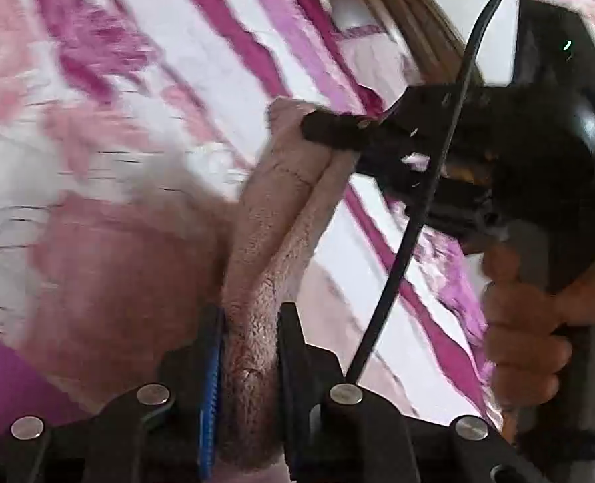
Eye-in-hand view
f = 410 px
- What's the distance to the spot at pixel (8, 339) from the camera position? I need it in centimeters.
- 13.5 cm.
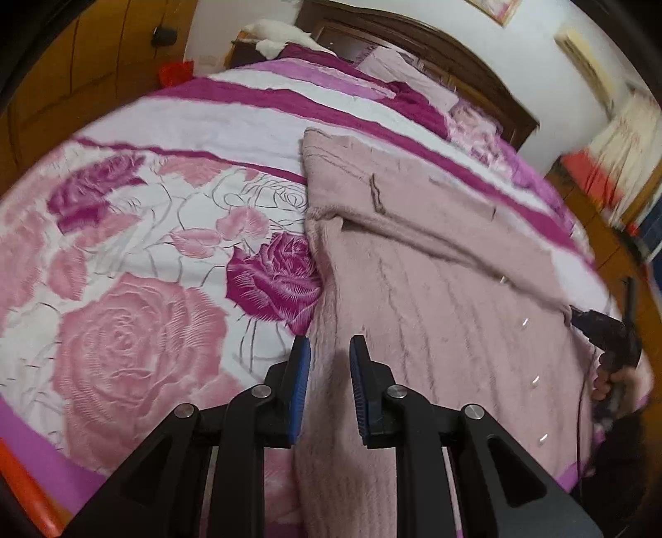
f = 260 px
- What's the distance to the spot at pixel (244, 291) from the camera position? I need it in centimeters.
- 15.6 cm.
